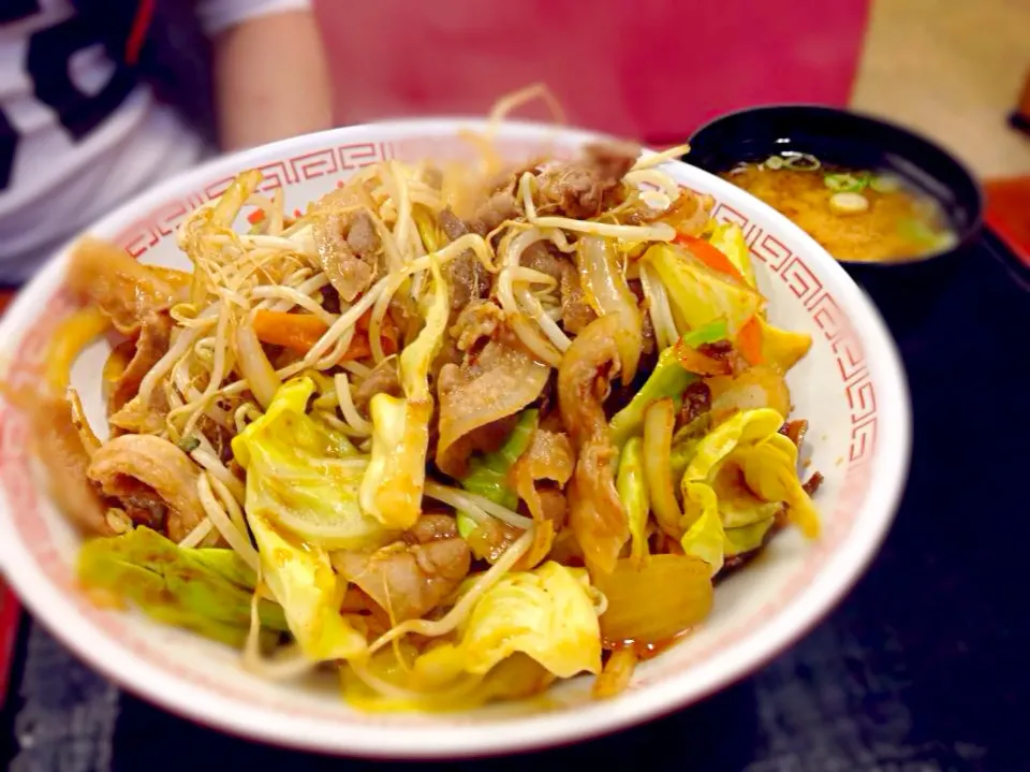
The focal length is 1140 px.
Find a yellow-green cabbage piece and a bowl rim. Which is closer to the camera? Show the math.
Yellow-green cabbage piece: pixel (406, 425), depth: about 29.9 cm
Bowl rim: pixel (896, 128), depth: about 40.1 cm
Depths: 29.9 < 40.1
Answer: yellow-green cabbage piece
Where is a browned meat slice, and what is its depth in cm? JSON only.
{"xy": [592, 443], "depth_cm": 30.5}
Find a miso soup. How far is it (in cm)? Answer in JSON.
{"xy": [849, 207], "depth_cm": 40.1}
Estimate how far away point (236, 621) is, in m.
0.303
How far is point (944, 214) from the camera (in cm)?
39.9
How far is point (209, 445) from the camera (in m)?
0.320
